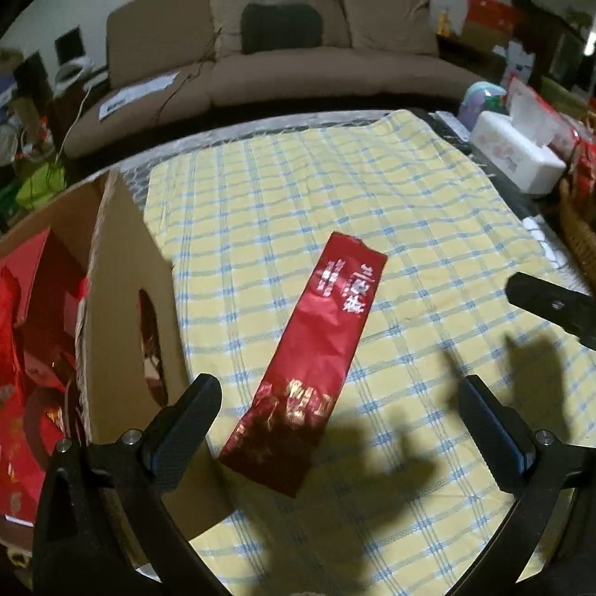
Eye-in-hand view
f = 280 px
I'm about to grab the long red packet near (273, 441). How wide is it? In inches, please. Digits only.
=> 2.5
What is the depth value of the box near (123, 259)? In inches, please. Digits only.
=> 5.7
How far is the long red packet near (273, 441) from me, looking through this camera? In inches, please. Digits only.
=> 7.6
